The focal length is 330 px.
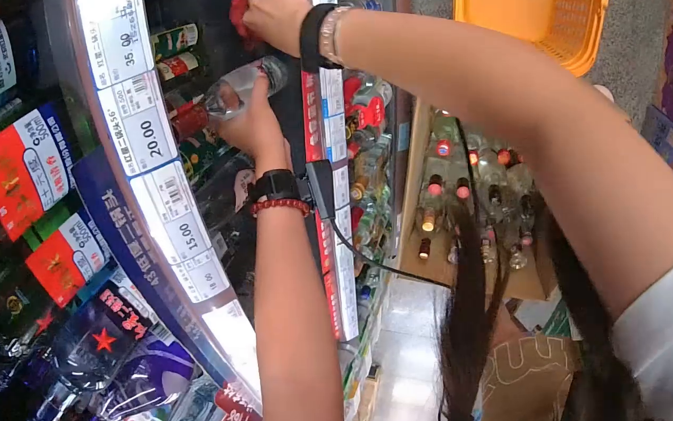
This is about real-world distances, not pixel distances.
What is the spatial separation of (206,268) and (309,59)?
0.663 ft

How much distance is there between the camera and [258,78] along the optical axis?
0.364 m

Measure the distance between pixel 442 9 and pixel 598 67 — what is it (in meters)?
0.483

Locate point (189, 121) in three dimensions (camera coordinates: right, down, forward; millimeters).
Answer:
(-156, -92, 309)

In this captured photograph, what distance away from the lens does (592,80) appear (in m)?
0.641

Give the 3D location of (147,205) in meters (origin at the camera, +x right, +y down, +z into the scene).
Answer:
(-0.129, -0.002, 0.195)

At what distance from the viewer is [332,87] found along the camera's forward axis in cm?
45.0

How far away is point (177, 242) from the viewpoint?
0.720ft

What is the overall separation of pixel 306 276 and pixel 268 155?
0.138m

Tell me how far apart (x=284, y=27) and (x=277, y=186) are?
165 millimetres

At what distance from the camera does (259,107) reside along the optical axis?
1.176ft

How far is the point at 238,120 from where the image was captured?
359 millimetres

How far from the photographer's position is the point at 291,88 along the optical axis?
448 mm

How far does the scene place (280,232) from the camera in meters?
0.313

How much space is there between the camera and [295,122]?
0.460 metres

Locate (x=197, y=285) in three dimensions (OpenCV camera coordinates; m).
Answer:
(-0.116, 0.063, 0.248)
